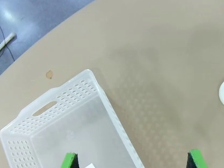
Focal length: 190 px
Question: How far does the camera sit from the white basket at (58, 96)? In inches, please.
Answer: 11.8 inches

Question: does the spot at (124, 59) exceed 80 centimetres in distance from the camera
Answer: No

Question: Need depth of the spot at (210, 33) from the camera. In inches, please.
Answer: 12.7 inches

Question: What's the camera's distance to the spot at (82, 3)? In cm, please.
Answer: 154.7 centimetres

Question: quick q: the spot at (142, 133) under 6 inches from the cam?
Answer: No

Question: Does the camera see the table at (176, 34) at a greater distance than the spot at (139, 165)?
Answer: Yes

